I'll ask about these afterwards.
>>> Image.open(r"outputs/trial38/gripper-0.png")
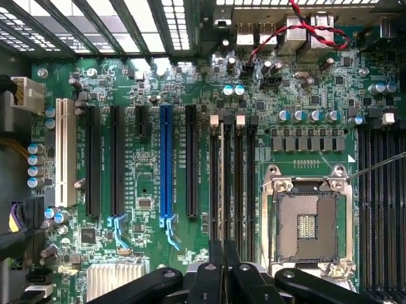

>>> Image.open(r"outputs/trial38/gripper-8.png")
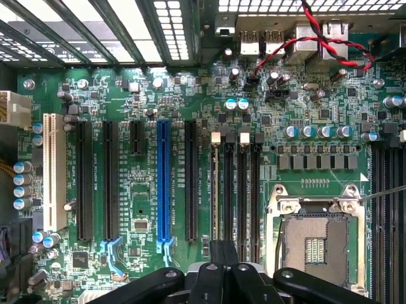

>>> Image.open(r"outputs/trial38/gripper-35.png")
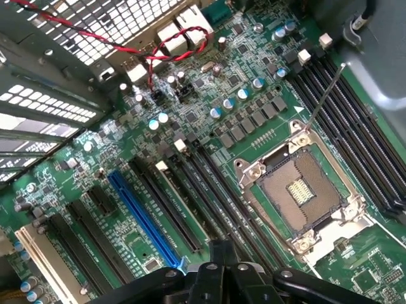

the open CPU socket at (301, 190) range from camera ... 203 mm
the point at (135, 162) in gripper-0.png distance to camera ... 209 mm
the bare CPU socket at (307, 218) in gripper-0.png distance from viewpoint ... 206 mm
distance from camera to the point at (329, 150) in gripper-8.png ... 192 mm
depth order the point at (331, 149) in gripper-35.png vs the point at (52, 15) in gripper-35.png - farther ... the point at (331, 149) in gripper-35.png
